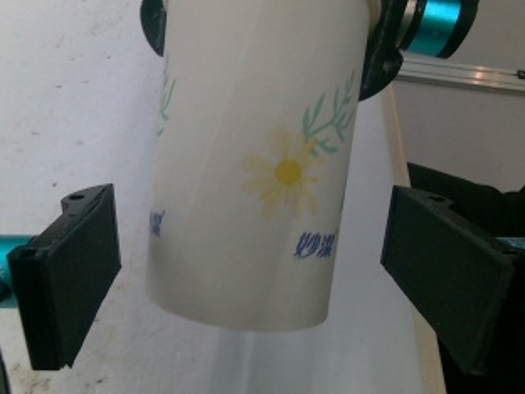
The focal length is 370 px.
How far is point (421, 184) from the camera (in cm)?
33.0
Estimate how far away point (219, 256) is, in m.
0.08
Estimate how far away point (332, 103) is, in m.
0.08
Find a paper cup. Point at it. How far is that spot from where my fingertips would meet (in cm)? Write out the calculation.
Where the fingertips would meet: pixel (250, 226), depth ≈ 11.4 cm
Paper cup: pixel (265, 56), depth ≈ 7.8 cm
Forward = object depth - fingertip depth = 7.8 - 11.4 = -3.6 cm
Right of the fingertips ≈ 0.0 cm
Down from the fingertips ≈ -3.8 cm
Straight-line distance = √(forward² + right² + down²) = √((-3.6)² + 0.0² + (-3.8)²) = 5.2 cm
